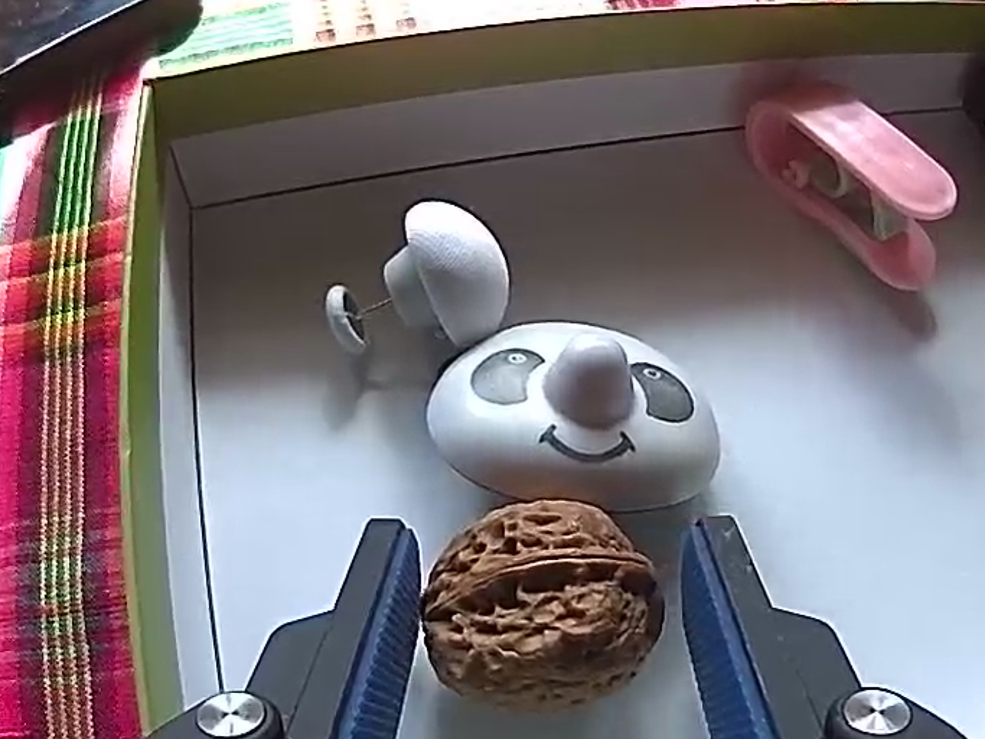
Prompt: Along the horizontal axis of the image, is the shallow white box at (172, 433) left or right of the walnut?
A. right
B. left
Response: B

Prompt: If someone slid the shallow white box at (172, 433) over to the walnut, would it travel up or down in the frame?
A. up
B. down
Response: B

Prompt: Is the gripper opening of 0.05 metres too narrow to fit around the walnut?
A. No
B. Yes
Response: A

